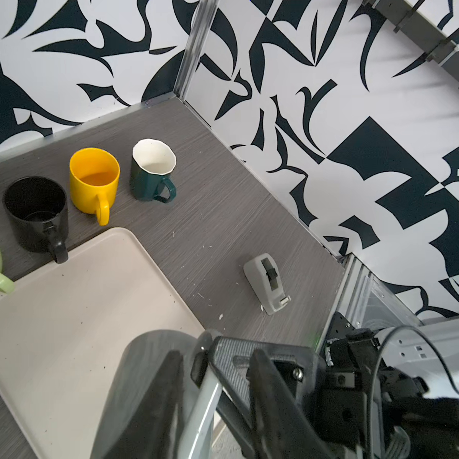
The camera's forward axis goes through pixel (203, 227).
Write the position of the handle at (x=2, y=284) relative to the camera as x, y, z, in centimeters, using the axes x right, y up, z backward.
[-27.2, -7.8, -32.8]

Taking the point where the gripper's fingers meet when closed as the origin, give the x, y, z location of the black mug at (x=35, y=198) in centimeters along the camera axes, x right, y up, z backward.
[-29.5, 8.3, -32.8]

